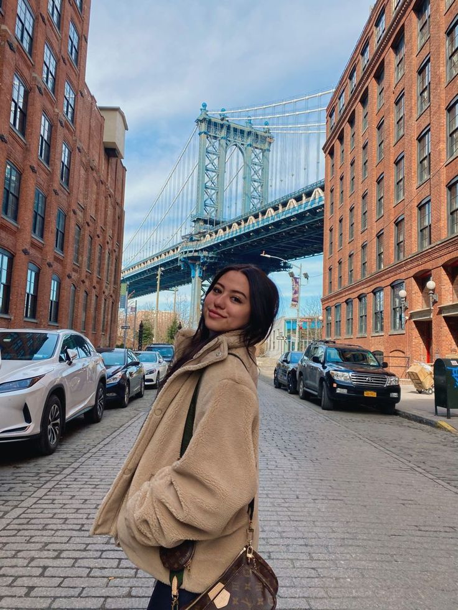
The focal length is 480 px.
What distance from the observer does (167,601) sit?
1.43 m

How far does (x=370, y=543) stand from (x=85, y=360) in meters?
6.05

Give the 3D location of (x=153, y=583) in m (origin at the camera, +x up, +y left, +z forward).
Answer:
(-1.74, 0.47, 3.03)

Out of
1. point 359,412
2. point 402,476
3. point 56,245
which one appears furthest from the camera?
point 56,245

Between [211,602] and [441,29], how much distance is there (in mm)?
24628

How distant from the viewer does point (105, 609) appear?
2654 millimetres

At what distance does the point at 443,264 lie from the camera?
1909 cm

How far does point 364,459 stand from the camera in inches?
269

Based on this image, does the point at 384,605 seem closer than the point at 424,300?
Yes

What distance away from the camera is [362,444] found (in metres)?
7.98

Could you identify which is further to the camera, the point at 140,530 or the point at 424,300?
the point at 424,300

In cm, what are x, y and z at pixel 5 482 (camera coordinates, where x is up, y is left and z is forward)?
(-189, 237, 514)

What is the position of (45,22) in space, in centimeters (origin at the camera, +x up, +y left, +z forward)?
(1191, 771, 2039)

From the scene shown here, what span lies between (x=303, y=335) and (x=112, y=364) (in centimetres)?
5938

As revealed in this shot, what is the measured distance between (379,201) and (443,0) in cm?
1010

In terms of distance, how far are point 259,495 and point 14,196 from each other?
55.8 feet

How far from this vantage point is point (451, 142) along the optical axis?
770 inches

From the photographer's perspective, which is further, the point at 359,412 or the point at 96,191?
the point at 96,191

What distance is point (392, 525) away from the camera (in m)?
4.17

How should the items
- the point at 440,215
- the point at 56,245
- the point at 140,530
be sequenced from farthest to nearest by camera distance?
the point at 56,245 → the point at 440,215 → the point at 140,530

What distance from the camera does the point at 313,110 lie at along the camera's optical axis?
217ft

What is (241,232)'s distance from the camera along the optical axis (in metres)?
48.9

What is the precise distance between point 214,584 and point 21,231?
759 inches
